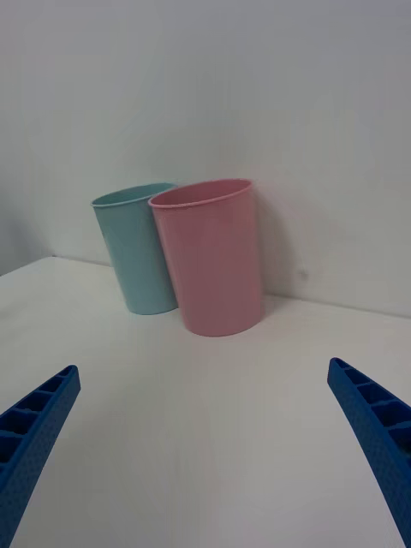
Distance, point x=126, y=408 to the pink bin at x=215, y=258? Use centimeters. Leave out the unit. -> 24
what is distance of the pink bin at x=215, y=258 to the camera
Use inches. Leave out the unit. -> 19
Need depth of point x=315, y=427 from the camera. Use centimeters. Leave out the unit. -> 36
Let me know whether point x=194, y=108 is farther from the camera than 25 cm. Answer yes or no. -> Yes
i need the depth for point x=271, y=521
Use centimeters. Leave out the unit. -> 29
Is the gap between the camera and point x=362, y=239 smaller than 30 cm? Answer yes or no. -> No
